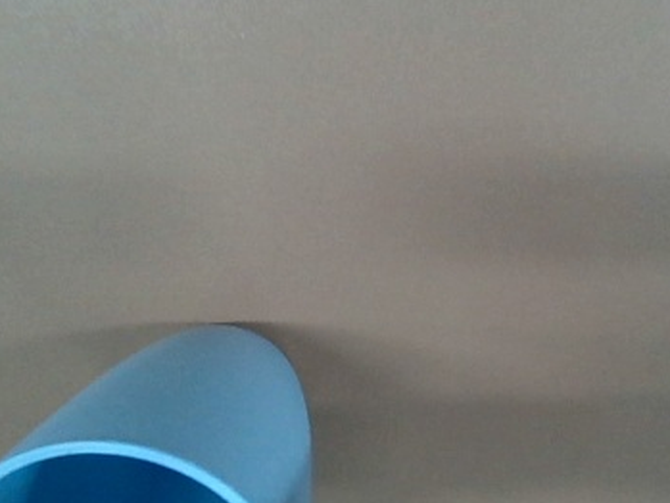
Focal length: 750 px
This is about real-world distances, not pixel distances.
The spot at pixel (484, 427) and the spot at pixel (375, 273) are 6.8 cm apart.
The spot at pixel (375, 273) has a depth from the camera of 24.5 cm.
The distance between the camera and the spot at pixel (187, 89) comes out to 23.5 cm.
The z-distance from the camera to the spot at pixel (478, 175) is 23.4 cm.
